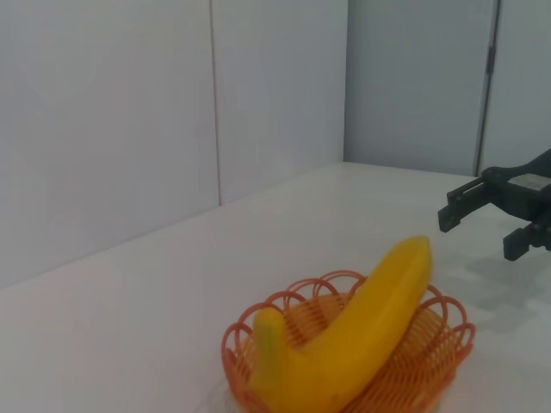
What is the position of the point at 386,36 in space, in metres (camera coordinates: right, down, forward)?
(0.222, -0.327, 1.001)

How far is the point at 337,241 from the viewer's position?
643 millimetres

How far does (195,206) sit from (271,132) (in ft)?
0.672

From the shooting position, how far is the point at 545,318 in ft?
1.501

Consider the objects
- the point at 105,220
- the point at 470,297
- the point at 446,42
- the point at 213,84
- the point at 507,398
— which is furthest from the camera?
the point at 446,42

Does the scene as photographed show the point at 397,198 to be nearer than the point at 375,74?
Yes

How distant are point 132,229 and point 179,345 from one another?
0.259m

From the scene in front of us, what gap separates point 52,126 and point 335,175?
0.554 meters

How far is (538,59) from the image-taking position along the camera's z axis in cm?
86.9

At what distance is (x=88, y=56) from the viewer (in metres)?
0.551

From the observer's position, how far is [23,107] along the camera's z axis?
50.3cm

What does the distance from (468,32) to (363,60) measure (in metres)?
0.201

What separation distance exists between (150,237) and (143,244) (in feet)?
0.078

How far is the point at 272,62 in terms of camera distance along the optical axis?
0.828 metres

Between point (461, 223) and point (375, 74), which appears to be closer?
point (461, 223)

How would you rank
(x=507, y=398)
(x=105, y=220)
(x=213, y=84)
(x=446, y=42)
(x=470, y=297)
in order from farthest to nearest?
(x=446, y=42) → (x=213, y=84) → (x=105, y=220) → (x=470, y=297) → (x=507, y=398)

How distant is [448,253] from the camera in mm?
601

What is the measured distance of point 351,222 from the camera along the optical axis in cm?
71.1

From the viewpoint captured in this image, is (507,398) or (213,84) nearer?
(507,398)

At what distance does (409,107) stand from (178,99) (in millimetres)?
516

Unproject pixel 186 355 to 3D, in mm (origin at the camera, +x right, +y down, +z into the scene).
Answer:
(-65, 114, 408)

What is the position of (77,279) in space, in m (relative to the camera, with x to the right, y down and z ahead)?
(-0.199, 0.073, 0.546)

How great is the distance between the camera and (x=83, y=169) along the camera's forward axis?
0.571m
